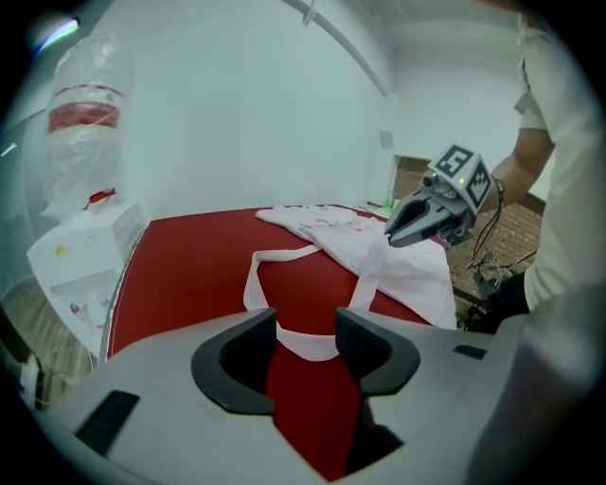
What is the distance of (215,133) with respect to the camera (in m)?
0.439

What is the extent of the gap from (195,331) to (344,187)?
4.153ft

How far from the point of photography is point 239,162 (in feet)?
1.826

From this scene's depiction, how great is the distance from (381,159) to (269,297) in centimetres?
185.7

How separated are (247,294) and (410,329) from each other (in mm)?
188

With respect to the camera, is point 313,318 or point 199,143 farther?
point 199,143

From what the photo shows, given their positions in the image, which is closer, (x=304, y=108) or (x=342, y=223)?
(x=342, y=223)

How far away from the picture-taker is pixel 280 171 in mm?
719

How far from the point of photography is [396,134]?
1256mm

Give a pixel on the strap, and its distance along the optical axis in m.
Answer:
[305, 343], 0.134 m

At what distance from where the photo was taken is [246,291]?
189mm

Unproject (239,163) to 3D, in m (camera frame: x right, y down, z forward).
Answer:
(-0.297, -0.340, 0.559)

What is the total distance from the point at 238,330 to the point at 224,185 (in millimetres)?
645

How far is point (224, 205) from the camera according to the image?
1.913 ft

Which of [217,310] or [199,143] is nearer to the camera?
[217,310]

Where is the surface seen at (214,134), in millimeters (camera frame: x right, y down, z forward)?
(-366, -420, 439)

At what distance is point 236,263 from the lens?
0.820 feet

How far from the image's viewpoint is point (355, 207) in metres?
1.123
